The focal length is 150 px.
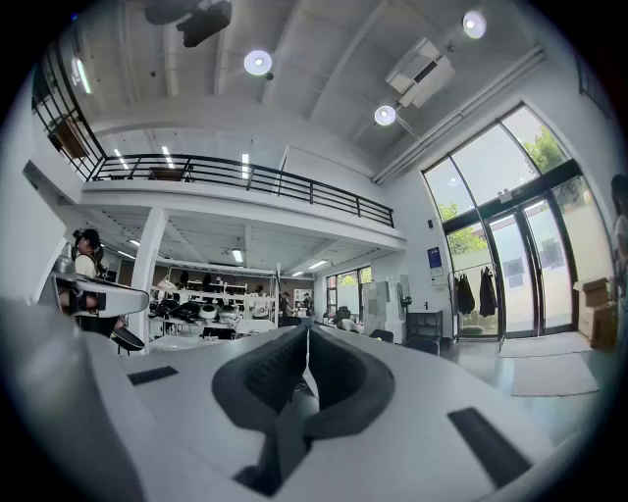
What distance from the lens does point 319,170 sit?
3.577m

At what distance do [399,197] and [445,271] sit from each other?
2.482m

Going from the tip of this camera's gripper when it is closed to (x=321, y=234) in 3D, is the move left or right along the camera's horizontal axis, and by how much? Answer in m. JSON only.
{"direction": "right", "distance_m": 0.202}

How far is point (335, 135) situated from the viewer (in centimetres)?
386.0

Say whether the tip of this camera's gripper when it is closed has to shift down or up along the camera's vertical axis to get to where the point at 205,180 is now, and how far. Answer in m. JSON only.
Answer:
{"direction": "up", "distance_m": 1.390}

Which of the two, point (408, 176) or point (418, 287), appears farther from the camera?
point (408, 176)

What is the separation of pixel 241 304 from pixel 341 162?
6.865 m

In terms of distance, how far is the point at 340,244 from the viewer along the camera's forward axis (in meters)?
4.030

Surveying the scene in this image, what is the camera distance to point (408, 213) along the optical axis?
361.7cm

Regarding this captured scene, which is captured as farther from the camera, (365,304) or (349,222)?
(365,304)

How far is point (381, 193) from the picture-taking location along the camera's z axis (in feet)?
14.446

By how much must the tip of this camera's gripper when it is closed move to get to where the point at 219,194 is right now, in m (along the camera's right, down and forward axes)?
(-1.405, -0.970, 1.875)

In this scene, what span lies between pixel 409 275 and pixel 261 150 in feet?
19.145

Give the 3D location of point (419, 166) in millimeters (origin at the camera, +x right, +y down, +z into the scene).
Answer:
(3051, -2480, 3264)

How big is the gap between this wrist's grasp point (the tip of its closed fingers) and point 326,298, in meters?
6.632

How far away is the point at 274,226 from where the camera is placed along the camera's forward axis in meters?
2.464

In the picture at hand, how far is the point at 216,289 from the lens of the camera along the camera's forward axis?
5.753 metres

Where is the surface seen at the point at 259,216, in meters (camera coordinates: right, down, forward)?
(-0.828, -0.610, 2.270)

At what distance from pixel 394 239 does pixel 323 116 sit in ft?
12.976

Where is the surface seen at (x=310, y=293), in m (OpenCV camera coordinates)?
(-0.027, 1.888, 6.909)

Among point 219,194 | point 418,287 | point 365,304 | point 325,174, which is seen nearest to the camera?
point 219,194

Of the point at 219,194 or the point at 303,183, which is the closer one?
the point at 219,194

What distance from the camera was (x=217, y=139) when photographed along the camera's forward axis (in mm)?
3538

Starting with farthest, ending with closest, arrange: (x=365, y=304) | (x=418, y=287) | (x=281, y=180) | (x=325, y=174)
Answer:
(x=365, y=304) → (x=325, y=174) → (x=418, y=287) → (x=281, y=180)

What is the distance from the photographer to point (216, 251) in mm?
4451

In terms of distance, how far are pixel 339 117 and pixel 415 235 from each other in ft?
12.824

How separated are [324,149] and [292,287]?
5.492 metres
